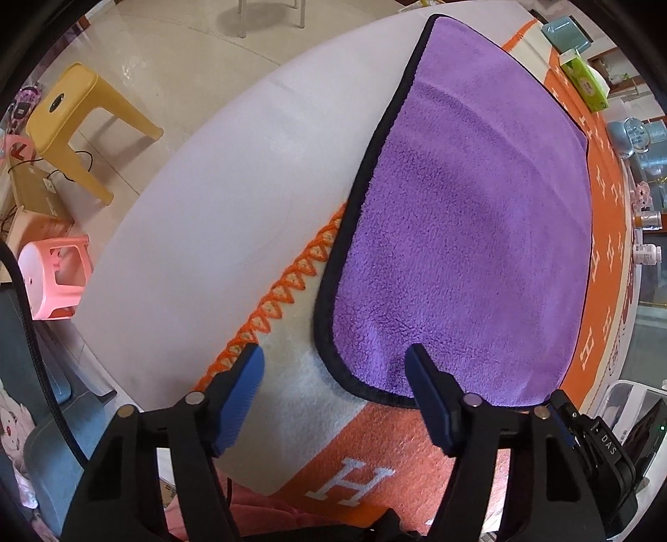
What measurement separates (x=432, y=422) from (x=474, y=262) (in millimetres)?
97

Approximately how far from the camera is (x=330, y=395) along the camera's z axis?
12.5cm

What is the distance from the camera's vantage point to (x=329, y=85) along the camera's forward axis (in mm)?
117

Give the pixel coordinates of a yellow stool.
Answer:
(78, 120)

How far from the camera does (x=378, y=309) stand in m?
0.123

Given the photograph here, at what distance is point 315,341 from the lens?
11.7 cm

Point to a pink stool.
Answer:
(50,283)

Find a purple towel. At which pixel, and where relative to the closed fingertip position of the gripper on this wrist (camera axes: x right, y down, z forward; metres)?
[466,216], offset (0.079, -0.074, 0.002)

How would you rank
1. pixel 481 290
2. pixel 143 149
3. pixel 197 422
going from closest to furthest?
pixel 197 422 → pixel 481 290 → pixel 143 149

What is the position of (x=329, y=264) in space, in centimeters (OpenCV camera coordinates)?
(-0.1, -0.8, 11.6)

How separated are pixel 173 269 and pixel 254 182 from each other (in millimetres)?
57

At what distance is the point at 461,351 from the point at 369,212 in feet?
0.322

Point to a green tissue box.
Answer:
(584, 78)

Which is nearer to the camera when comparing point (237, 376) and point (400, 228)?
point (237, 376)

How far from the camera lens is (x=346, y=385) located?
4.77 inches

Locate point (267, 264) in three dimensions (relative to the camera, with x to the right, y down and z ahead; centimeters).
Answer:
(-3.0, -0.8, 11.6)

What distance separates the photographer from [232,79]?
778 millimetres

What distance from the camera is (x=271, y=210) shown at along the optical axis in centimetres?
11.5

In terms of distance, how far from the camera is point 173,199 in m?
0.104

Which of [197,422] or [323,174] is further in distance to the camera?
[323,174]

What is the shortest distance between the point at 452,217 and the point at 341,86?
3.96 inches
